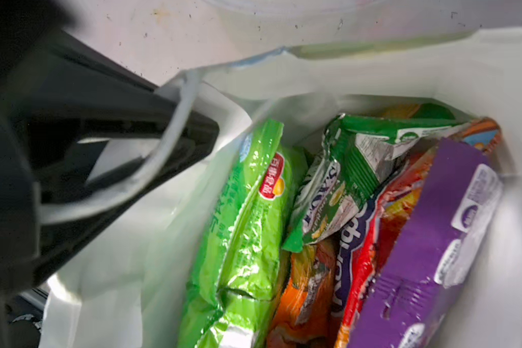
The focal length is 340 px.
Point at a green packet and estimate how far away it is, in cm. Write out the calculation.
Position in the image: (239, 269)
Edge pixels: (187, 281), (274, 307)
Apparent size = sqrt((274 - 187)**2 + (307 - 281)**2) = 91 px
True size ~ 5.0 cm
Distance = focal length * true size / apparent size = 340 * 5.0 / 91 = 18.7 cm
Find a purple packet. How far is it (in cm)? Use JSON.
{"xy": [419, 282], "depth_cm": 15.4}
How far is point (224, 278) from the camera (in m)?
0.179
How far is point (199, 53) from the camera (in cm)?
40.6
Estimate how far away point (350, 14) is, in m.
0.360
